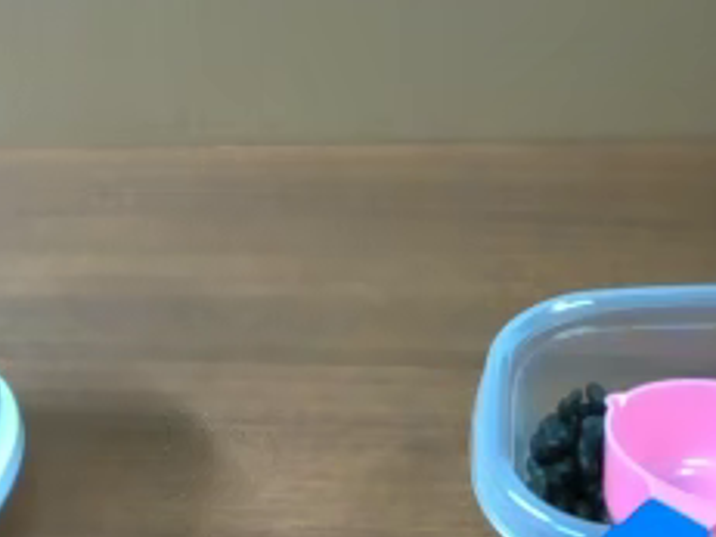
Report the depth value at the point at <621, 479>. Report lengths in cm. Leave out the unit.

27.0

What depth does the camera see the point at <218, 516> at (cm)? Leave out the unit.

37.4

ok so the point at <302, 426> and the point at <494, 166>, which one is further away from the camera in this shot

point at <494, 166>

What's the camera depth reading for the point at <469, 97> (cm)? Leave out the unit.

61.7

Depth of the point at <667, 243> from the viewer (cm)? Leave out the unit.

50.1

Estimate how far the point at <255, 280> lies from the point at <494, 166> in the physical scene. Report lengths in cm. Leave out the unit.

17.0

From the camera, how far is the point at <255, 280> (cm)? Leave out the unit.

50.8

Work out how far the point at <218, 516> is from the point at <667, 243>. Report lengths in cm. Leave out the unit.

26.2

